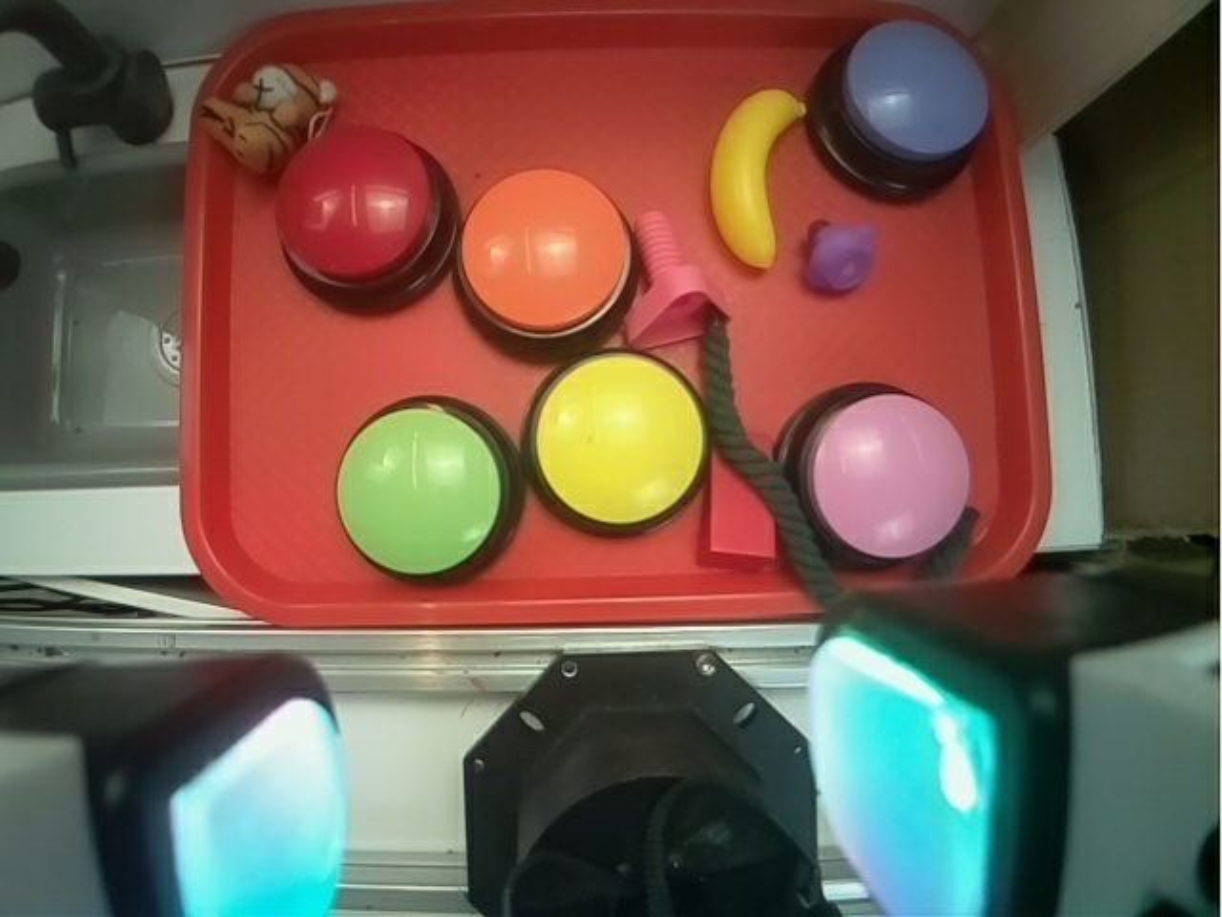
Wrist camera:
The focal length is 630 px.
Estimate the purple toy's real width, not how big it looks in the image.
approximately 32 millimeters
Depth of the purple button from the viewer?
approximately 274 millimeters
